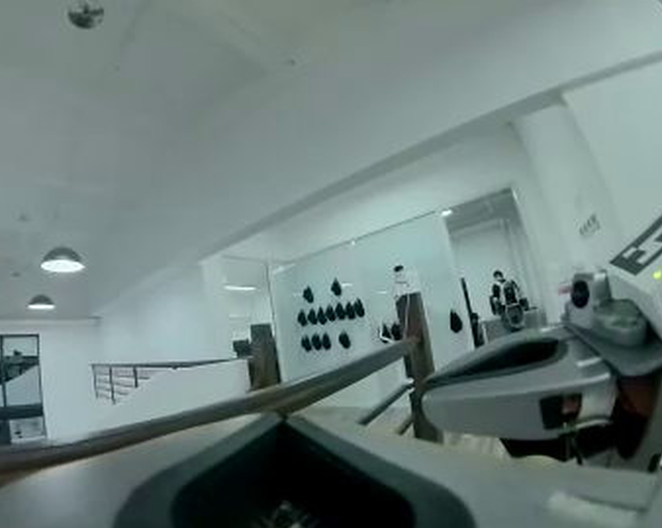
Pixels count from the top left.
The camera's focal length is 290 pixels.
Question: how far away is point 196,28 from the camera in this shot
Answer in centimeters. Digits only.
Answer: 184.1

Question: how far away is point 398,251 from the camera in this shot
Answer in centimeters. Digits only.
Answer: 389.2

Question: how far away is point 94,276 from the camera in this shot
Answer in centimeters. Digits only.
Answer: 414.8

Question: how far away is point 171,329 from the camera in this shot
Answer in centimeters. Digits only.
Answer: 358.6

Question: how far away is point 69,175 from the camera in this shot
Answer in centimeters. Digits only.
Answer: 255.1

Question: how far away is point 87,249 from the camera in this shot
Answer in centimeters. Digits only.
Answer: 370.7

